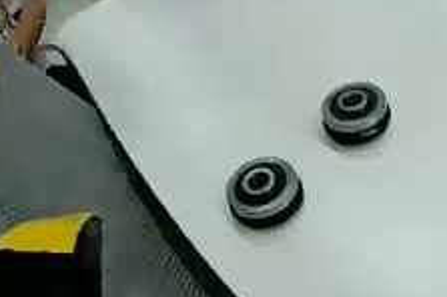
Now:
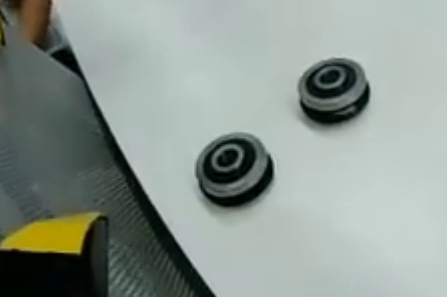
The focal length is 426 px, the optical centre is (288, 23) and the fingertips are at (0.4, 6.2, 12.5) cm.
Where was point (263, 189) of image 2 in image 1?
[294, 211]
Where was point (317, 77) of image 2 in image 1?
[340, 100]
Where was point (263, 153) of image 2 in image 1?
[293, 175]
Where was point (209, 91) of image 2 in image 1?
[226, 122]
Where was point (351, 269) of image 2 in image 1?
[383, 286]
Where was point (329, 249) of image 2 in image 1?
[361, 267]
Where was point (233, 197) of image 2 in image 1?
[265, 219]
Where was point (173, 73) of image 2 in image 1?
[186, 106]
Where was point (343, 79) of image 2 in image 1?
[365, 102]
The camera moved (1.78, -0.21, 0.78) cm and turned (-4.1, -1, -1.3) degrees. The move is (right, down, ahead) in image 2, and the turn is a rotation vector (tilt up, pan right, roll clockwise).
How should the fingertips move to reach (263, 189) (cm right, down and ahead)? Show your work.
In image 1: (294, 211)
Lens distortion: significant, but it mostly cancels in the depth
With the camera's turn undone = (294, 211) rotated by (4.1, 1, 1.3) degrees = (297, 176)
Disparity in x = 297 - 263 = 34 px
Pixels from centre = 297 - 288 = 9 px
Depth = (focal length · move right - pixels from centre · move ahead) / disparity = (426 · 1.78 - 9 · 0.78) / 34 = (758.28 - 7.02) / 34 = 751.26 / 34 = 22.1 cm
Right of the camera ≈ -1.4 cm
Down from the camera ≈ 9.1 cm
Offset = (right, down, depth) - fingertips = (-1.4, 9.1, 22.1) - (0.4, 6.2, 12.5) = (-1.8, 2.9, 9.6) cm
Would closing now pinch that exact spot? no
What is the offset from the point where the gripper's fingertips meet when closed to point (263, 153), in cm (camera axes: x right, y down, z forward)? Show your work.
In image 1: (293, 175)
Lens distortion: small
With the camera's turn undone = (293, 175) rotated by (4.1, 1, 1.3) degrees = (297, 142)
Disparity in x = 297 - 263 = 34 px
Pixels from centre = 297 - 288 = 9 px
Depth = (focal length · move right - pixels from centre · move ahead) / disparity = (426 · 1.78 - 9 · 0.78) / 34 = (758.28 - 7.02) / 34 = 751.26 / 34 = 22.1 cm
Right of the camera ≈ -1.3 cm
Down from the camera ≈ 7.0 cm
Offset = (right, down, depth) - fingertips = (-1.3, 7.0, 22.1) - (0.4, 6.2, 12.5) = (-1.7, 0.8, 9.6) cm
Would closing now pinch that exact spot? no
